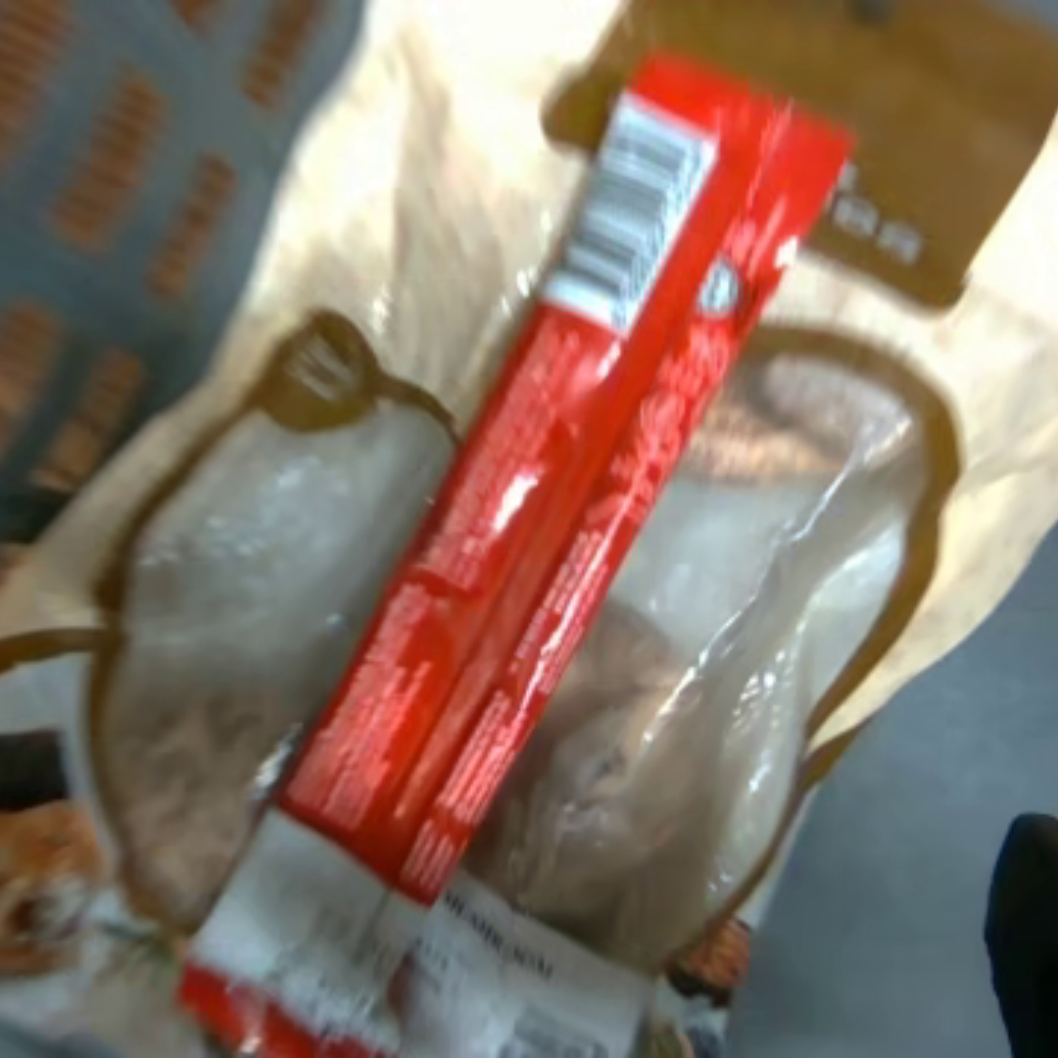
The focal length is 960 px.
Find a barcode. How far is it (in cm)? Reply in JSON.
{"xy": [653, 163], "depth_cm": 13.8}
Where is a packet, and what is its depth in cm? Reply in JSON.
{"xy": [718, 166], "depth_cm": 13.7}
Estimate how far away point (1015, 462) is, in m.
0.148
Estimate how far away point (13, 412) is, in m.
0.143
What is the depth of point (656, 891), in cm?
14.0
